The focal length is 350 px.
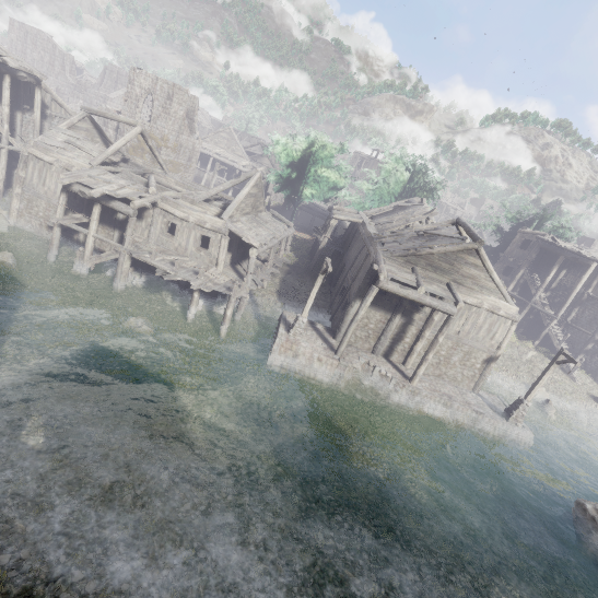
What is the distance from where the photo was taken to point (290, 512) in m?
11.3

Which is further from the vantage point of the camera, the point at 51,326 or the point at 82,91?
the point at 82,91

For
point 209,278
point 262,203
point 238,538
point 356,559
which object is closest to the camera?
point 238,538

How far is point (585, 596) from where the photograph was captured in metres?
12.4

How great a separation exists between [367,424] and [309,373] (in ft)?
13.5

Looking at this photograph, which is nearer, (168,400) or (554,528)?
(168,400)

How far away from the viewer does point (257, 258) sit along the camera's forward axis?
91.2 feet

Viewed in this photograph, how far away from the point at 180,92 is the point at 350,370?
31.4m

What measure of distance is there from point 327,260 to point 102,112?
20.7 metres

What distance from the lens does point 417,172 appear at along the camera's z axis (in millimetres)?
37422

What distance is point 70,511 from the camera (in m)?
8.93

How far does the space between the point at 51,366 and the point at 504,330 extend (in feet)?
77.0

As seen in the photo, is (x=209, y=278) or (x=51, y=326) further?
(x=209, y=278)

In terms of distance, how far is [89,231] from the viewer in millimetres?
20474

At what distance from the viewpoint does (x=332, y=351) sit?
20035 mm

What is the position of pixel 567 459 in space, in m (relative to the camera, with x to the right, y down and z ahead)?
(15.70, 9.40, 20.54)

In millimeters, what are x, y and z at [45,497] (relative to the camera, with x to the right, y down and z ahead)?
(-6655, 5222, 8998)

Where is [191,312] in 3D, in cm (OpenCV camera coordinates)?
(-637, 79, 2066)

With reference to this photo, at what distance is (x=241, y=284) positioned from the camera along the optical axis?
2167 centimetres

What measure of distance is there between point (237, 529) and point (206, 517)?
99cm

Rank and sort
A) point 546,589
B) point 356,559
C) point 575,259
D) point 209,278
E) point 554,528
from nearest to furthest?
point 356,559, point 546,589, point 554,528, point 209,278, point 575,259

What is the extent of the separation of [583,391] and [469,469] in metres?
18.4

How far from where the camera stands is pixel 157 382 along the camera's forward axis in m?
15.0
